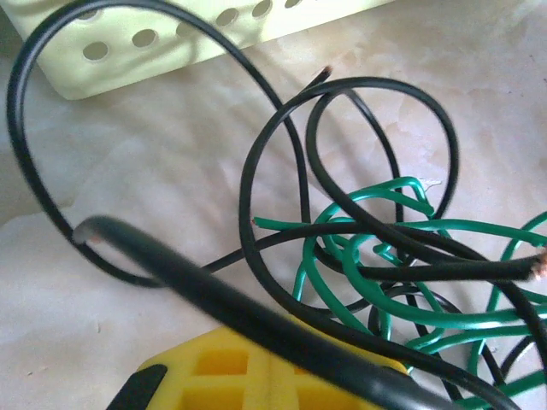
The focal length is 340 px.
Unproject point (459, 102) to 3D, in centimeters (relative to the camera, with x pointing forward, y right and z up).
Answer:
(16.7, 9.6, 5.3)

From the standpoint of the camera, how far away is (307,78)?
147mm

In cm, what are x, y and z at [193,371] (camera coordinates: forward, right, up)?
(6.4, -1.4, -3.1)

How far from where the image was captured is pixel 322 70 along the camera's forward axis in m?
0.150

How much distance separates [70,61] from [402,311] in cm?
11.0

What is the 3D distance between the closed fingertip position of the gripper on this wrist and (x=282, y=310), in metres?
0.021

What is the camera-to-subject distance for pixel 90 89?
0.111m

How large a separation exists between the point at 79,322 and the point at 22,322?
15 mm

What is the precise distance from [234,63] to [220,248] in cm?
7.8

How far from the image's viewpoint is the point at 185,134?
12.5 cm

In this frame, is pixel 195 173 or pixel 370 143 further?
pixel 370 143

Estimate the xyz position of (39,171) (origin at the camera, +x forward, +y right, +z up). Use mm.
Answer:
(108, -74, 12)

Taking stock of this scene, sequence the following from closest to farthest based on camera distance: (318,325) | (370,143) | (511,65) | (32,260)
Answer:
(318,325), (32,260), (370,143), (511,65)

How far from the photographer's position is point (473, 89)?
17.2 cm

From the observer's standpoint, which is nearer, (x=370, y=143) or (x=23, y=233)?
(x=23, y=233)

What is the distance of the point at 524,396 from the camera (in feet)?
0.410

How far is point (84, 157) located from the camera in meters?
0.113

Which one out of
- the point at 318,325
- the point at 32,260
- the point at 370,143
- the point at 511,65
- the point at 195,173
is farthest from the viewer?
the point at 511,65

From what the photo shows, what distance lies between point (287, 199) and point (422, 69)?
0.343 feet

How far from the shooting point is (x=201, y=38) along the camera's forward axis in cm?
11.7

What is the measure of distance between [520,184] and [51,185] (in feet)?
0.651

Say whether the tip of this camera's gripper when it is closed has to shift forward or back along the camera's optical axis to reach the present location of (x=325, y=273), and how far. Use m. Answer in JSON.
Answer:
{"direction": "forward", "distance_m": 0.028}

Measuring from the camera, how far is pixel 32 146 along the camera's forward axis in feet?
0.361

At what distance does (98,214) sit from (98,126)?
0.106 ft

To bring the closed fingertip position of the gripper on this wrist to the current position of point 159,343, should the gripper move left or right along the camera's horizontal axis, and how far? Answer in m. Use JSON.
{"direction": "left", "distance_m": 0.034}

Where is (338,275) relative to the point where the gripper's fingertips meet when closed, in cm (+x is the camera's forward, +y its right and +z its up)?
(2.9, 2.5, 1.0)
